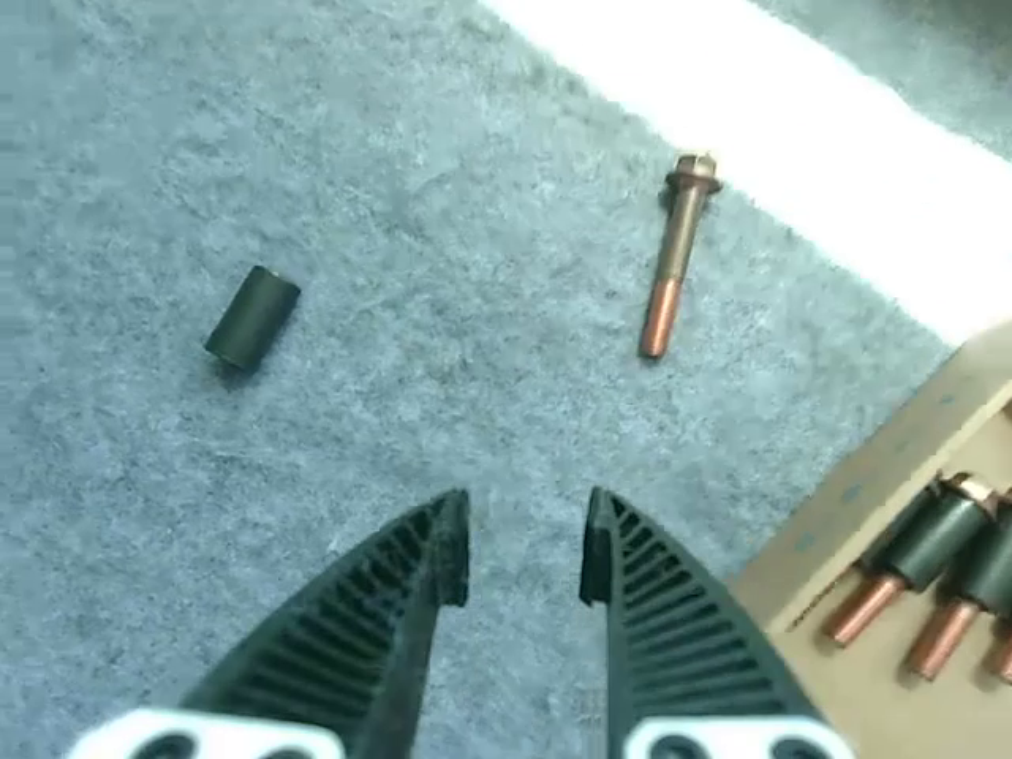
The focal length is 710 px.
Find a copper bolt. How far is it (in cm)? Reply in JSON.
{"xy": [675, 253], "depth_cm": 25.4}
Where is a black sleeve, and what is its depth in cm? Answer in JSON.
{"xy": [253, 317], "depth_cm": 23.8}
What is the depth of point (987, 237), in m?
0.271
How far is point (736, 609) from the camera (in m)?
0.094
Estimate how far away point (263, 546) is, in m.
0.242
